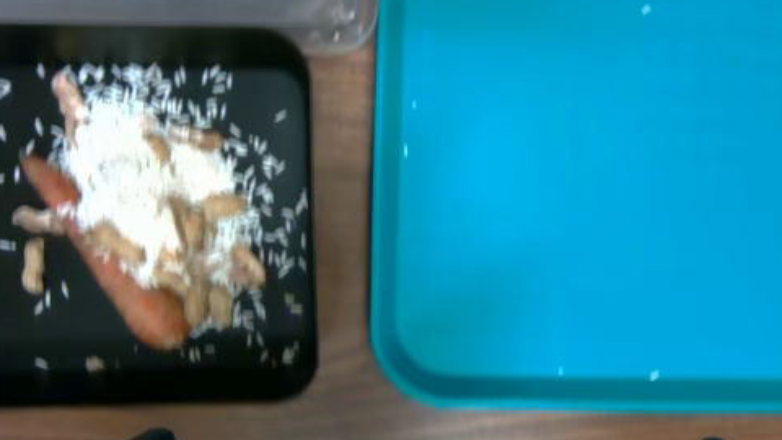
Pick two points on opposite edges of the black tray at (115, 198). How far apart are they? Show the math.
True span ~ 20.2 cm
Opposite edges: (115, 28), (115, 401)
Apparent span = 401 - 28 = 373 px
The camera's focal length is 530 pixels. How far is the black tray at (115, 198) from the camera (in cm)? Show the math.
Distance = focal length * true span / apparent span = 530 * 20.2 / 373 = 28.7 cm
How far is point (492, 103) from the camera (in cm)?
29.9
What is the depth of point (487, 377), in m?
0.32
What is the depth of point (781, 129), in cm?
31.2
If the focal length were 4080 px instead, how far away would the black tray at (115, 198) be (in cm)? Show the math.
Distance = focal length * true span / apparent span = 4080 * 20.2 / 373 = 221.0 cm
